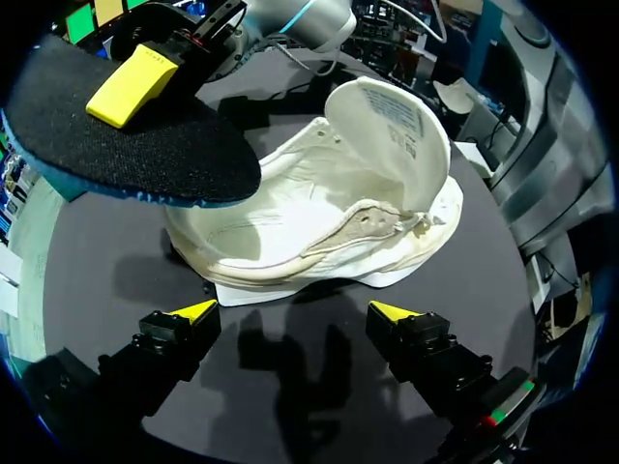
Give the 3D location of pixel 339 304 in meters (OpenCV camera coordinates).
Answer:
(0.035, 0.069, 0.183)

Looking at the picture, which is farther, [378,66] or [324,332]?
[378,66]

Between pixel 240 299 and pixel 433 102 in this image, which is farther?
pixel 433 102

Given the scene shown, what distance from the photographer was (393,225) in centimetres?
11.4

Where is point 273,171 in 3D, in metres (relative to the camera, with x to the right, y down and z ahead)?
(-0.022, -0.045, 0.149)

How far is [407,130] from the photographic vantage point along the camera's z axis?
85 millimetres

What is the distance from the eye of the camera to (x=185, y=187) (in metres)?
0.062

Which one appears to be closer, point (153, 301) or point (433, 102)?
point (153, 301)

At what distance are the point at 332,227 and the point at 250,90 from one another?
44.9 centimetres

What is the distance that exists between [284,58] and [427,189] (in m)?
0.727

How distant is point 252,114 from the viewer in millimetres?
325

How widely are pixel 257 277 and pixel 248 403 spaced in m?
0.137

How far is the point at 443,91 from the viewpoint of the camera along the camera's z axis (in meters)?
1.278

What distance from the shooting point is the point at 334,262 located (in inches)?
4.72

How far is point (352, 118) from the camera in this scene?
0.339 ft

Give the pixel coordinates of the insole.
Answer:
[127,145]

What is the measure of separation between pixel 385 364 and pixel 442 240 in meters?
0.134

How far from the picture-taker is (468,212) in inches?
9.12
